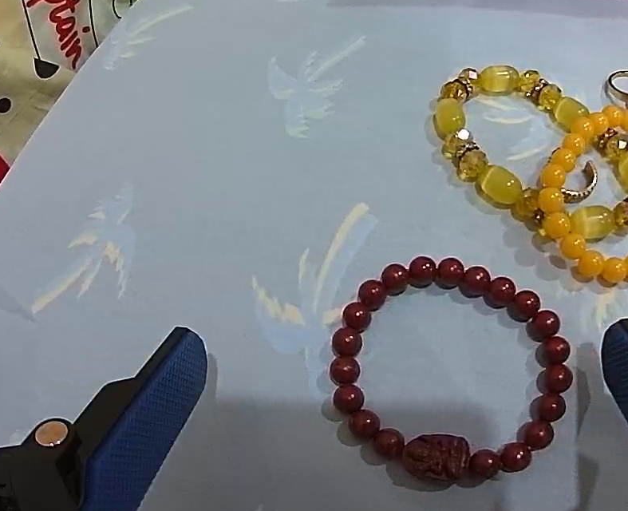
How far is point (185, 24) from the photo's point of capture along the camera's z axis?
0.709 feet

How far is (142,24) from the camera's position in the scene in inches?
8.84

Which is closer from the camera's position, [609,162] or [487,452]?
[487,452]

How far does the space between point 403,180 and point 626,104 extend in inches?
3.38

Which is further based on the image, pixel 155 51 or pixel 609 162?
pixel 155 51

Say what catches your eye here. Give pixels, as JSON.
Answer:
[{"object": "dark red bead bracelet", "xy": [452, 372]}]

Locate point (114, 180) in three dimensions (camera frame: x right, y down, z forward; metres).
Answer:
(-0.078, -0.026, 0.178)

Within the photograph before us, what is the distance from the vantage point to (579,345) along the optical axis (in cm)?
11.7

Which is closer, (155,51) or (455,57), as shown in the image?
(455,57)

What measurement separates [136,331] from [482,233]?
11.0 centimetres

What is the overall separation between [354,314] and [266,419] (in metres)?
0.038

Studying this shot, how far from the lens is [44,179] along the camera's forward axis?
7.39 inches

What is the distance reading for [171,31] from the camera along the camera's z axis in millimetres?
216

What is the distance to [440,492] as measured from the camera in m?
0.110

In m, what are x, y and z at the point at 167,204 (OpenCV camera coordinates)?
(-0.052, -0.017, 0.167)

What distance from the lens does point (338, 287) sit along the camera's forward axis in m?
0.141

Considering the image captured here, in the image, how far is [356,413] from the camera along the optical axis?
120 mm

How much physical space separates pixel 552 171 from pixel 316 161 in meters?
0.076
